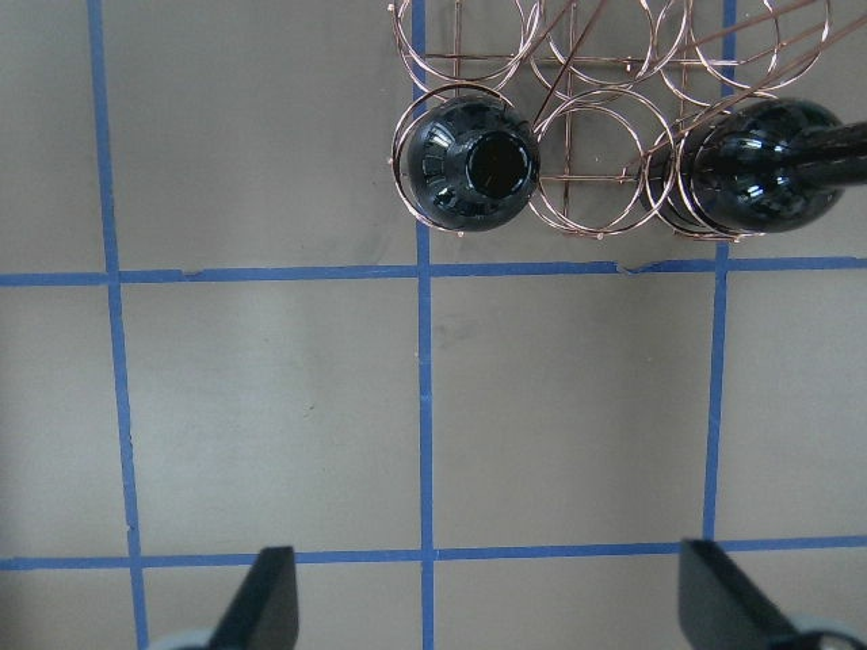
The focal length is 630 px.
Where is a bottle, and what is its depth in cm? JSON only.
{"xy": [470, 149], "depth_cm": 23.8}
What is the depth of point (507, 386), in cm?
50.8
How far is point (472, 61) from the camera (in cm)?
47.1
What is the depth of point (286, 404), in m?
0.506
